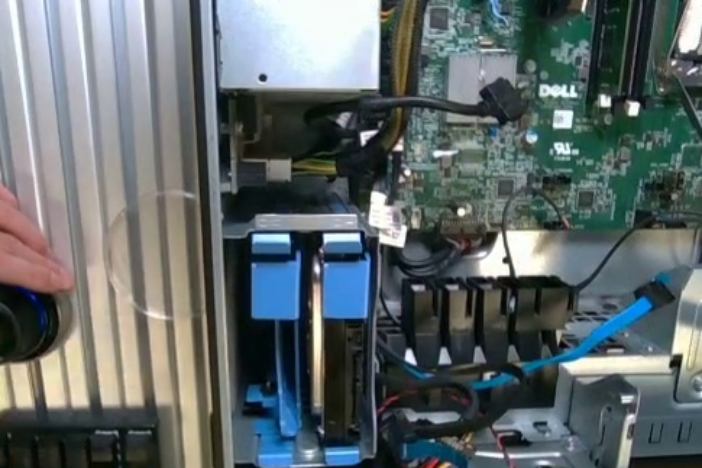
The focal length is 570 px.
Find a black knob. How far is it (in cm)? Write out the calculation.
Position in the image: (5, 323)
Endpoints: (4, 284), (4, 364)
Size in pixels = 364 - 284 = 80 px
Real size: about 5.1 cm
Depth = focal length * real size / size in pixels = 570 * 5.1 / 80 = 36.3 cm
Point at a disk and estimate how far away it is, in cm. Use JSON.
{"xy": [336, 364], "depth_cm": 26.9}
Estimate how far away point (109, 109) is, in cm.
37.9
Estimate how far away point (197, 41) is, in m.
0.211
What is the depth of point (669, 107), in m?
0.382
